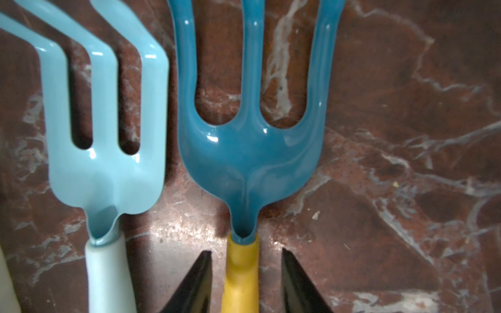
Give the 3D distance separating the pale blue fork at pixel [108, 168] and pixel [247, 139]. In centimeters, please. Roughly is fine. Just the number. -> 8
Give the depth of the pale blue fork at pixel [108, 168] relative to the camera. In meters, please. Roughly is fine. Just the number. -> 0.10
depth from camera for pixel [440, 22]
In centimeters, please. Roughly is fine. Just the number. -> 8
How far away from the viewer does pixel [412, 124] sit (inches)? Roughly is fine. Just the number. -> 3
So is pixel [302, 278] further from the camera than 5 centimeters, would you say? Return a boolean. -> True
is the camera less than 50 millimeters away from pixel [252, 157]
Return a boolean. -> False
